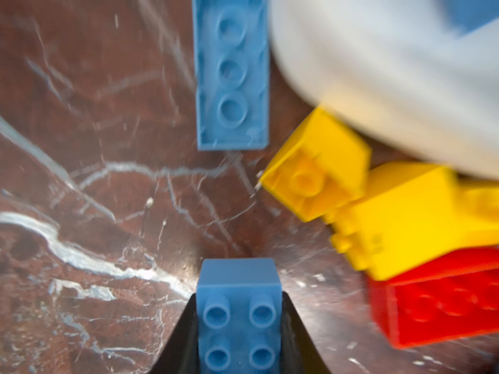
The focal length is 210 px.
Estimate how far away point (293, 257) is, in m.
0.116
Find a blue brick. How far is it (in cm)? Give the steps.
Position in the image: (231, 55)
Endpoints: (195, 75), (269, 73)
Apparent size = sqrt((269 - 195)^2 + (75 - 73)^2) = 74 px
Actual size: about 3.2 cm
Distance from the camera = focal length * actual size / apparent size = 210 * 3.2 / 74 = 9.1 cm
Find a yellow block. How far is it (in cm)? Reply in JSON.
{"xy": [314, 174], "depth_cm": 8.6}
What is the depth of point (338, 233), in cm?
10.5
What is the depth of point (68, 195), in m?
0.112
